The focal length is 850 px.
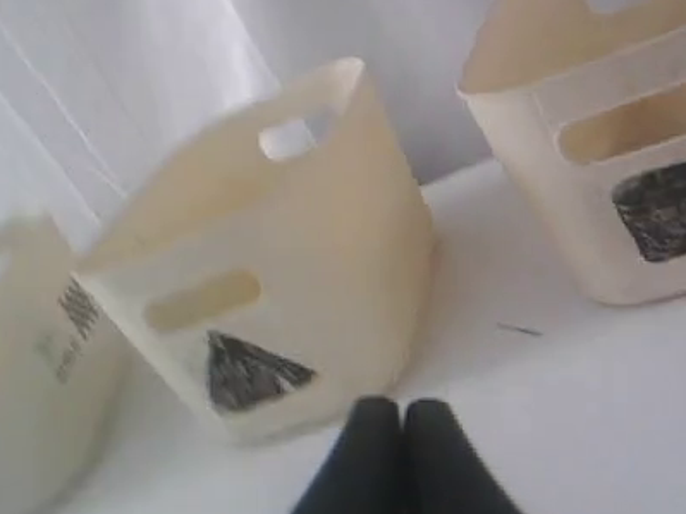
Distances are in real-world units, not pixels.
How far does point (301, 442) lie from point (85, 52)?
1.576 feet

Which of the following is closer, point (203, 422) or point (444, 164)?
point (203, 422)

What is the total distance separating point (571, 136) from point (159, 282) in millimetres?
254

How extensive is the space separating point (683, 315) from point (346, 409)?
22.4 cm

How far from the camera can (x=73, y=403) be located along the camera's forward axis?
0.721m

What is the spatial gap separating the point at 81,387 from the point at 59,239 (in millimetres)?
142

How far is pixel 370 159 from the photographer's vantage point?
22.84 inches

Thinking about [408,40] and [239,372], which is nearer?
[239,372]

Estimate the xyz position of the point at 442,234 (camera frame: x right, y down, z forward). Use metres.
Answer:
(0.084, -0.019, 0.710)

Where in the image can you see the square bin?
[669, 110]

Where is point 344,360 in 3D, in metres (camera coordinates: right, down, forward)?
(0.001, 0.067, 0.555)

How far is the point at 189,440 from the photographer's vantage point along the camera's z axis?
63.8 cm

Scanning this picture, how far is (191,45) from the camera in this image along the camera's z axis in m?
0.822

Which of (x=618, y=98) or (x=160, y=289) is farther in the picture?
(x=160, y=289)

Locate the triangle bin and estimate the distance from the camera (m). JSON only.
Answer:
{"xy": [274, 282], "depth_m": 0.517}

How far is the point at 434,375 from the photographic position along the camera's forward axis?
1.798 ft

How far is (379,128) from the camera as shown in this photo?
0.619 metres

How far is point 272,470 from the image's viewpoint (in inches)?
21.81

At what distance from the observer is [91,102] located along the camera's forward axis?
0.867 meters
